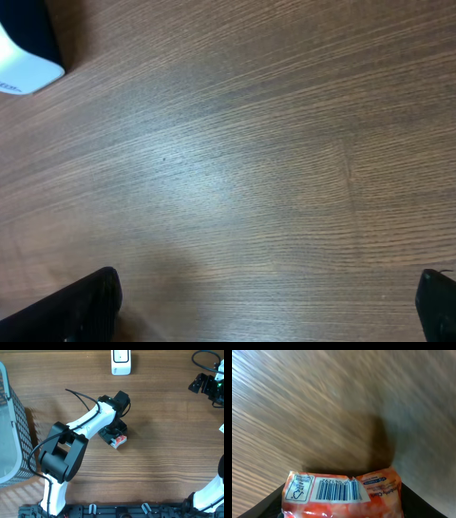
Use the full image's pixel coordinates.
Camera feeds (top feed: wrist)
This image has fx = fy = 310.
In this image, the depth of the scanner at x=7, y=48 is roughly 28.0 cm.
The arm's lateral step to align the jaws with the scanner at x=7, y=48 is 24.2 cm to the left.
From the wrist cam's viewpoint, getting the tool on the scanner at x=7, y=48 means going up.
